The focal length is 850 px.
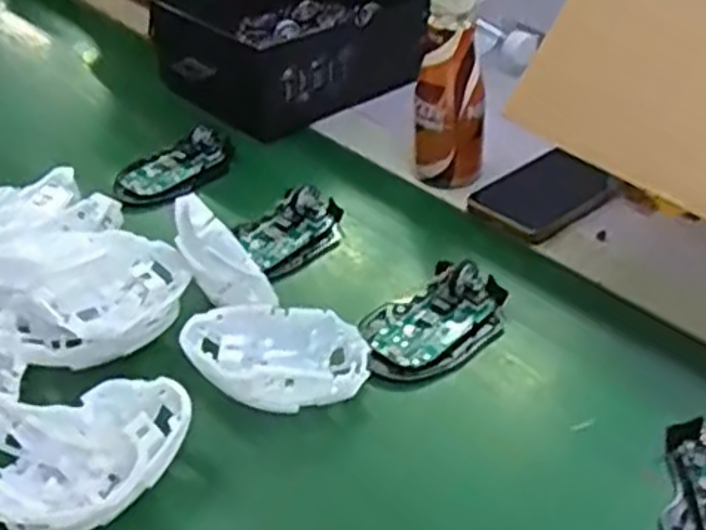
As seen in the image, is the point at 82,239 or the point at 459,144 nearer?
the point at 82,239

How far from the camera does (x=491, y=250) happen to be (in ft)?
2.107

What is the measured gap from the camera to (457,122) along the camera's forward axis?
664 millimetres

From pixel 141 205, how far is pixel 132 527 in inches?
12.45

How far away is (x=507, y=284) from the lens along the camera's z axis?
0.598 meters

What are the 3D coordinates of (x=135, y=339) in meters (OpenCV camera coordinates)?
(-0.141, 0.048, 0.553)

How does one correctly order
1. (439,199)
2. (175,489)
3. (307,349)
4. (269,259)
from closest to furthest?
(175,489), (307,349), (269,259), (439,199)

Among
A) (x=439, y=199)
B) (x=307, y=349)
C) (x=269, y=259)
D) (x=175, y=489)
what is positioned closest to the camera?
(x=175, y=489)

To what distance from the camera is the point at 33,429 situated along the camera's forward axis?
1.545 ft

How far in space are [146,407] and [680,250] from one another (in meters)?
0.391

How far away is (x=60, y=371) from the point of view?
21.11 inches

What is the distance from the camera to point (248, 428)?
0.506 m

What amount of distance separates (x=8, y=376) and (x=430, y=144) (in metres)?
0.362

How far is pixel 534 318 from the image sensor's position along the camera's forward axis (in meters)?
0.574

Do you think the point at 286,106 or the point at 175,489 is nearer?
the point at 175,489

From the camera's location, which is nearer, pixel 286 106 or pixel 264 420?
pixel 264 420

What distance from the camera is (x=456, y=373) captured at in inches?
21.11

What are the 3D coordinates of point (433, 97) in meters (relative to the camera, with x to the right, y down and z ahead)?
(0.062, -0.129, 0.658)

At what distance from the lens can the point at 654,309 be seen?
1.943ft

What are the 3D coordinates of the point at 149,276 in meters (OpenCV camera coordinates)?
(-0.137, 0.008, 0.571)

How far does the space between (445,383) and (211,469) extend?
15.2cm

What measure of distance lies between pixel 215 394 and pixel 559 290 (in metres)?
0.256

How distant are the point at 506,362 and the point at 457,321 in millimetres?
45
